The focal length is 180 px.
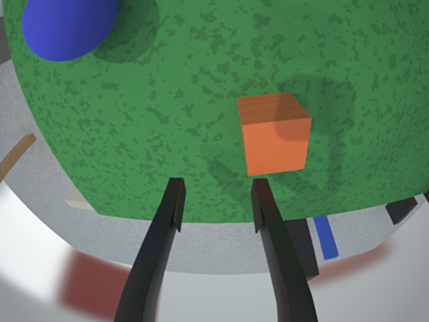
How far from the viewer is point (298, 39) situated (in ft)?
0.331

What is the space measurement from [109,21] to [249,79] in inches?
4.19

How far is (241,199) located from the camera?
8.93 inches

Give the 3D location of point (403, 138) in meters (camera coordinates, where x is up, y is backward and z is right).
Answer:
(0.030, -0.144, 0.254)

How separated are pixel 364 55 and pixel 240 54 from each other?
0.112 m

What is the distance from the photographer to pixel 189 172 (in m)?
0.196

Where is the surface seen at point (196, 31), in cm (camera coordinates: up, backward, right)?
(9.1, -10.3, -1.2)

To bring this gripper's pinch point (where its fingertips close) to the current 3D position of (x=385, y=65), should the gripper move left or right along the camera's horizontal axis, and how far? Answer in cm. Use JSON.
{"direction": "right", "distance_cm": 15.7}

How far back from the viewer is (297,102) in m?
0.116

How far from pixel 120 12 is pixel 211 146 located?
0.470 feet

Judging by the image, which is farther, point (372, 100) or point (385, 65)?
point (372, 100)

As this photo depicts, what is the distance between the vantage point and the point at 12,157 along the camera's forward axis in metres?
0.881

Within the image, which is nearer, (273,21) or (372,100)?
(273,21)

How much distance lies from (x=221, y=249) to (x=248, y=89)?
106.09 inches

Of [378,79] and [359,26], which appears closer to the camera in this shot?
[359,26]

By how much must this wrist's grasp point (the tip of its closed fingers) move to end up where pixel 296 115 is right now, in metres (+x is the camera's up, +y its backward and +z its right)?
(0.048, 0.032, 0.049)

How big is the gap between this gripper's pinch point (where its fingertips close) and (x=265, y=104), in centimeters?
6.9

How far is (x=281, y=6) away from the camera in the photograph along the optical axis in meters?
0.086

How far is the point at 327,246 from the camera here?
0.881m

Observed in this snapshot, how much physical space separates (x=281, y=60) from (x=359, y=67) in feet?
0.251

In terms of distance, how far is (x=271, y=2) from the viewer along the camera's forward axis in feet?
0.279

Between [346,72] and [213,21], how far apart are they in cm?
11.5

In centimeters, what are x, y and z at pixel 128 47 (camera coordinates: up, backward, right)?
(8.7, -10.9, -6.6)

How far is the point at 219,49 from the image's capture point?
112mm
